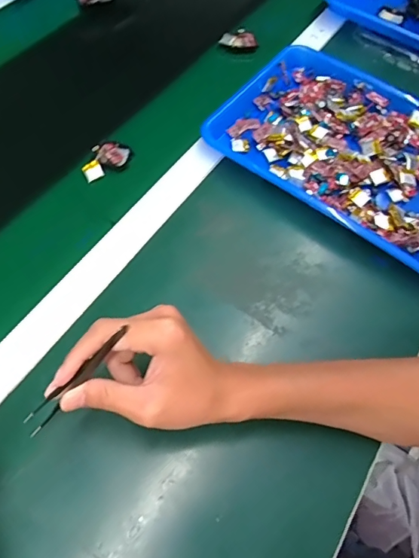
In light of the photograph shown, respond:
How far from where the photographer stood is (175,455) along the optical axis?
0.396 m

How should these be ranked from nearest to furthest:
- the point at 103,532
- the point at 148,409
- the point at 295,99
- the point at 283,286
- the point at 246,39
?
the point at 148,409 → the point at 103,532 → the point at 283,286 → the point at 295,99 → the point at 246,39

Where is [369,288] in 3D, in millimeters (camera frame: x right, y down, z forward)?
(173, 9, 493)

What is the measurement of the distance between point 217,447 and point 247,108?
16.32 inches

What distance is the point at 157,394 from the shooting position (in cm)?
32.1

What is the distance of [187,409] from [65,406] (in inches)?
3.35

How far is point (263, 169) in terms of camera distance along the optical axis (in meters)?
0.523

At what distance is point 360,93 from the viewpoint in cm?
60.4

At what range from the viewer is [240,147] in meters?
0.551

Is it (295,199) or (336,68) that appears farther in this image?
(336,68)

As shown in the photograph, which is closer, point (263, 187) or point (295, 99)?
point (263, 187)

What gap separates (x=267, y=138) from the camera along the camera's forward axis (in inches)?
21.74

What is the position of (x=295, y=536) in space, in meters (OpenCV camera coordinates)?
(0.070, 0.209, 0.382)

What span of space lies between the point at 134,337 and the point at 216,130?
0.322 metres

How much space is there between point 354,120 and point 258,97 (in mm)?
132

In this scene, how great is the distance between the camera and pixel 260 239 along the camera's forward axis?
0.505 meters

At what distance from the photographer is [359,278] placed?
496 millimetres

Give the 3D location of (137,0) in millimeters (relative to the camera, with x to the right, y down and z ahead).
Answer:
(-347, -1344, 2094)

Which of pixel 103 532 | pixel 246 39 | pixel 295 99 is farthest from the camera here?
pixel 246 39

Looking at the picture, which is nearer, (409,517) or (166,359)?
(166,359)

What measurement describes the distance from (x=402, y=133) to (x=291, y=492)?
42.7cm

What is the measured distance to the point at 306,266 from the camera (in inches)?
19.49

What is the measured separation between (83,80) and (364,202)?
1277 mm
